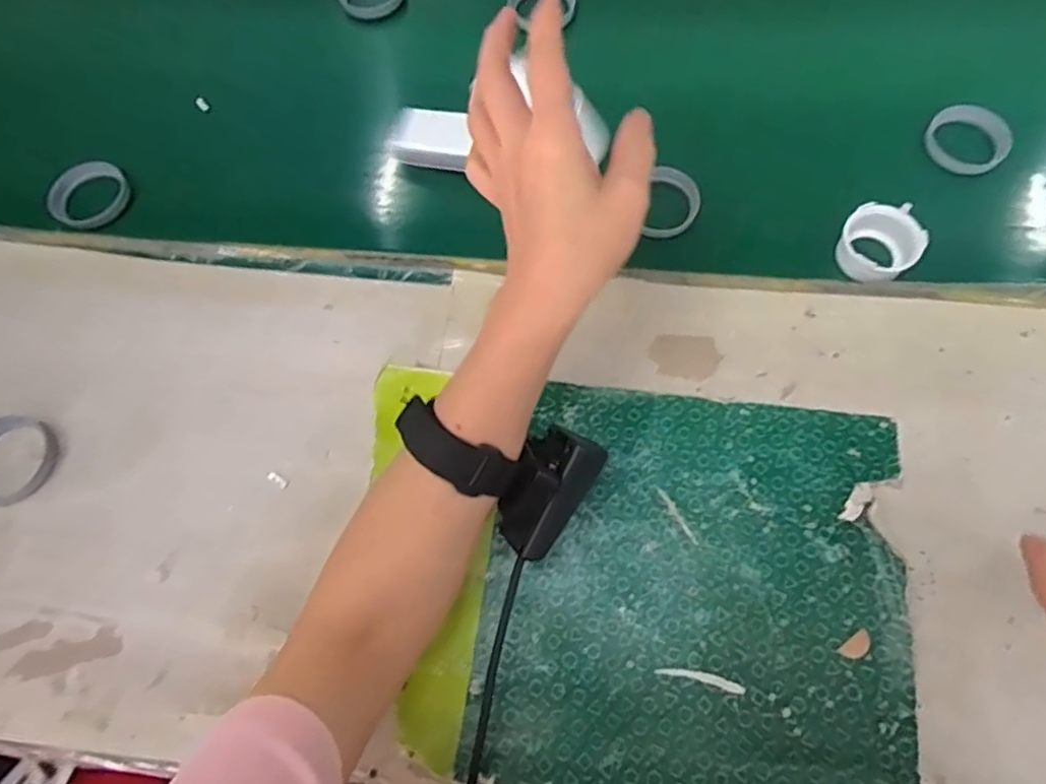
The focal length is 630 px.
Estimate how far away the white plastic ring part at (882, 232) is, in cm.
45.4
